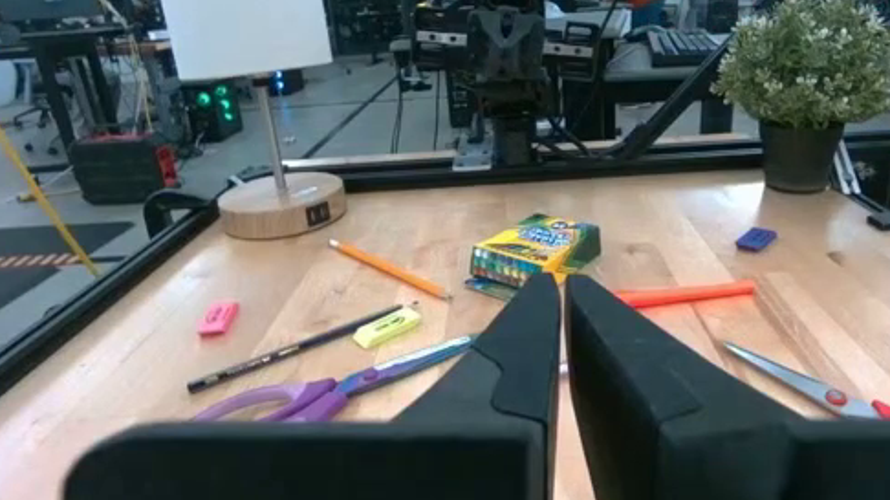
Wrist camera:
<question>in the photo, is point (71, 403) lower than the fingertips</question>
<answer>Yes.</answer>
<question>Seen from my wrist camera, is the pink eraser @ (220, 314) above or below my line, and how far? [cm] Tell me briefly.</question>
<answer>Nudge it 19.3 cm down.</answer>
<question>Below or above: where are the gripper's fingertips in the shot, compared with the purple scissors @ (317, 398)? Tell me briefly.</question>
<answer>The gripper's fingertips appear above the purple scissors @ (317, 398) in the shot.</answer>
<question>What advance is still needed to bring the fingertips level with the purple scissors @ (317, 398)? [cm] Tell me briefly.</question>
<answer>Roughly 20.6 cm ahead of the tips.</answer>
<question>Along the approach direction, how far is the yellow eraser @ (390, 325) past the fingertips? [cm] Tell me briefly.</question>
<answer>It's 29.2 cm.</answer>
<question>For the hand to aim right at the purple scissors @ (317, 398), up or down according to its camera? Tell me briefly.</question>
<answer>Go down.</answer>
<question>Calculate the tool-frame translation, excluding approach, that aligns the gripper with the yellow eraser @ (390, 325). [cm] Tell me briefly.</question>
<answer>The gripper should go 9.9 cm left and 18.6 cm down.</answer>
